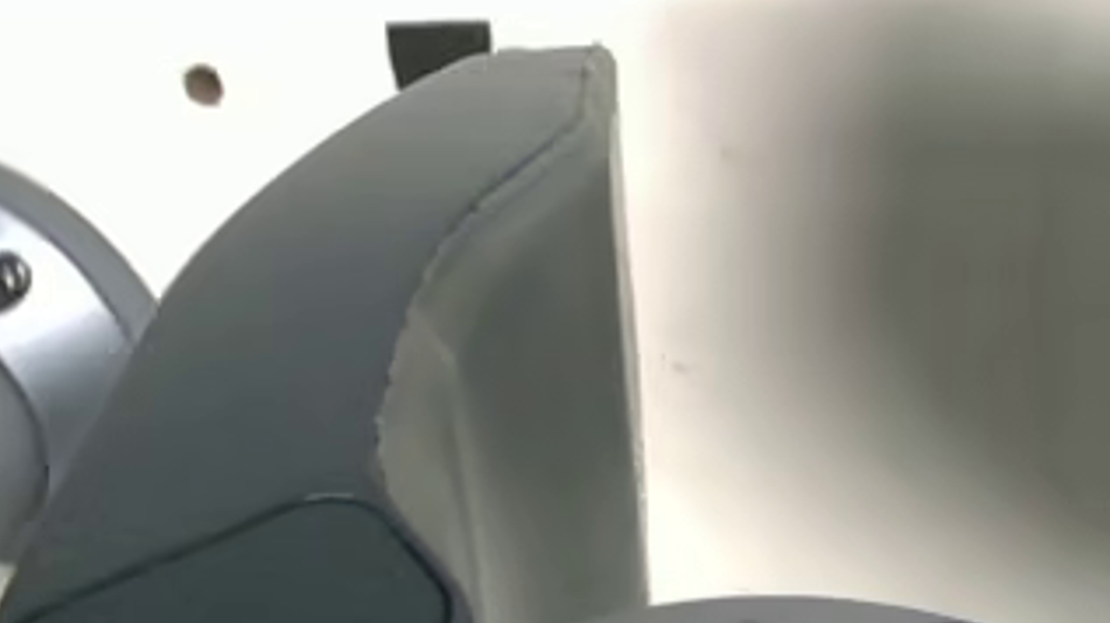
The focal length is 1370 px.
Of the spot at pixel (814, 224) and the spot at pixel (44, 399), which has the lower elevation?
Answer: spot at pixel (814, 224)
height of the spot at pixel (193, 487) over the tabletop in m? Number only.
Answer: 0.158
